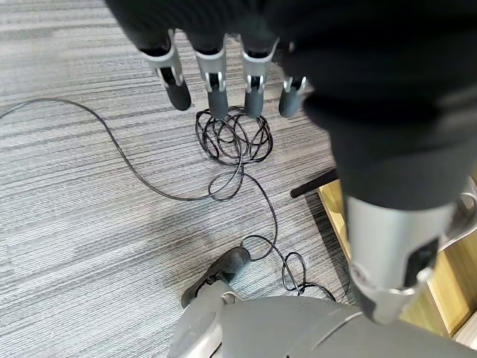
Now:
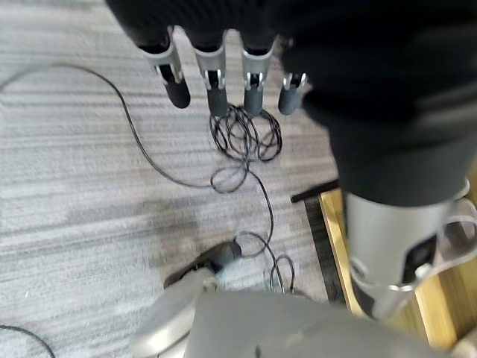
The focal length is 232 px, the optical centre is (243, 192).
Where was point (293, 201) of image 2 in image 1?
[293, 196]
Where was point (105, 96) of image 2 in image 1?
[87, 124]
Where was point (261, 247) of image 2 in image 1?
[268, 248]
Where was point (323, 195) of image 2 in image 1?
[321, 187]
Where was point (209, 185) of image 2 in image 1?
[207, 195]
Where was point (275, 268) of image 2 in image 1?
[285, 267]
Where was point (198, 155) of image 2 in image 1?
[192, 167]
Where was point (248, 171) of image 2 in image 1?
[244, 174]
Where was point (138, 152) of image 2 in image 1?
[131, 175]
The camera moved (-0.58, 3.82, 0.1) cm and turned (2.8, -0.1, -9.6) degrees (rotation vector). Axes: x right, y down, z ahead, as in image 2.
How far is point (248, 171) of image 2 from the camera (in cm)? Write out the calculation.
In image 1: (244, 174)
Lens distortion: small
With the camera's turn undone = (244, 174) rotated by (-2.8, 0.1, 9.6) degrees = (246, 186)
Disparity in y = 186 − 171 = 15 px
Pixels from centre = 186 − 192 = -6 px
Depth = (focal length × move down − pixels from centre × move ahead) / disparity = (232 × 3.82 − (-6) × 0.1) / 15 = (886.24 − (-0.6)) / 15 = 886.84 / 15 = 59.1 cm
